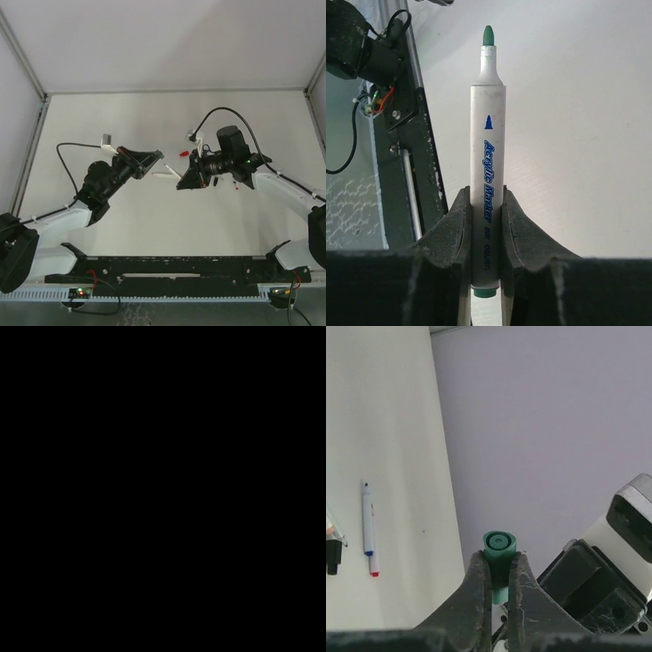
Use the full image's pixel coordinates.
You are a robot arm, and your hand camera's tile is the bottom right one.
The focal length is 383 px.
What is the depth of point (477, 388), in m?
0.820
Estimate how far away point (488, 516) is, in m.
0.819
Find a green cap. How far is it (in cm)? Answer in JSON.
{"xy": [500, 542], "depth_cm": 13.7}
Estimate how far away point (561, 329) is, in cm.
78.9
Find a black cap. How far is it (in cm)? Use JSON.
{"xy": [332, 557], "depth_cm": 36.5}
